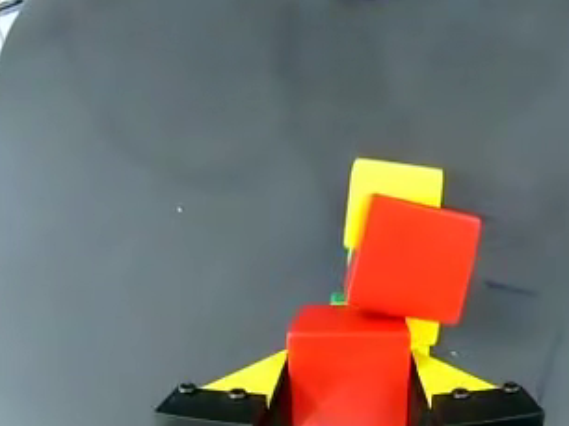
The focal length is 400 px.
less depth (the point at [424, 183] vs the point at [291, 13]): point at [424, 183]
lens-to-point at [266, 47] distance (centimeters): 22.3
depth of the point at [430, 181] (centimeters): 12.2
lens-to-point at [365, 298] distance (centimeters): 9.5
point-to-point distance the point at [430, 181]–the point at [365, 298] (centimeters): 5.0
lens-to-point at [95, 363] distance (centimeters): 22.8
